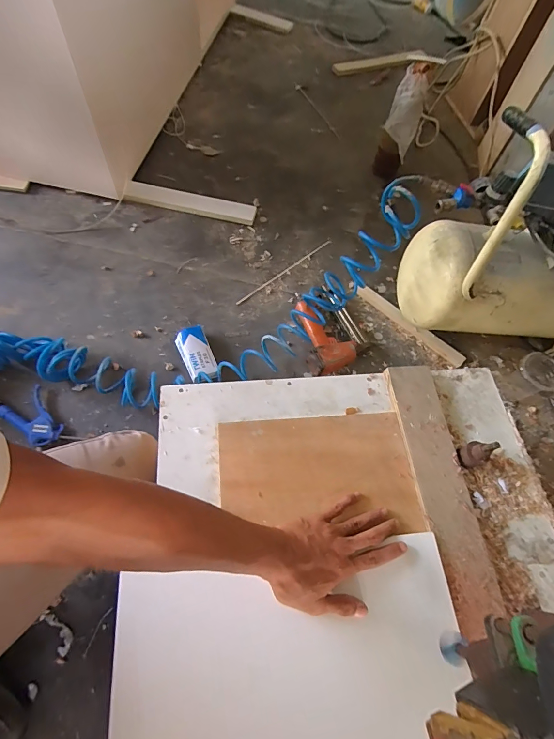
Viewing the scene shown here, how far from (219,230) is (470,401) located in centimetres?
77.1

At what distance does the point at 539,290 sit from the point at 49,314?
1.072 m

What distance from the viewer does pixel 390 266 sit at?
3.302 feet

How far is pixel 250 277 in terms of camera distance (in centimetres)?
97.4

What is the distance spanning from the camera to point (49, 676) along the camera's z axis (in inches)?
22.38

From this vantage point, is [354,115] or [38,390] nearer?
[38,390]

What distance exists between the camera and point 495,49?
1.116 meters

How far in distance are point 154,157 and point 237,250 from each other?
0.440 meters

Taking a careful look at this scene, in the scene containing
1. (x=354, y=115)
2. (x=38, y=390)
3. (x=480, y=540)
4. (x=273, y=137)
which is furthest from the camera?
(x=354, y=115)

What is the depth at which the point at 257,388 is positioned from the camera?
0.588m

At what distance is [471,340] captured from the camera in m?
0.932

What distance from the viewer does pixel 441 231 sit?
0.741 m

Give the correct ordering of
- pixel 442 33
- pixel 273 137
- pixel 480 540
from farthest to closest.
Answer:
pixel 442 33
pixel 273 137
pixel 480 540

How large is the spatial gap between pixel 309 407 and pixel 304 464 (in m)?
0.097

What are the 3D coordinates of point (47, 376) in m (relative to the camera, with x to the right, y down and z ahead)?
(-0.479, 0.014, 0.770)

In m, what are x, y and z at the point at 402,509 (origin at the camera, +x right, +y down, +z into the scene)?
(0.175, 0.195, 0.513)

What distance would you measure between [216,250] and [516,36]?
3.514ft

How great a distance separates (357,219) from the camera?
1.091 meters

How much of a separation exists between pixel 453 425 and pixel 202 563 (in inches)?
17.32

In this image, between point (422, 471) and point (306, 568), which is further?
point (422, 471)

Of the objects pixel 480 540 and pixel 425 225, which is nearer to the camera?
pixel 480 540

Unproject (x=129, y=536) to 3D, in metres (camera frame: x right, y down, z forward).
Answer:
(-0.113, 0.128, 0.283)

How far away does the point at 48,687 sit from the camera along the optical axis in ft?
1.850
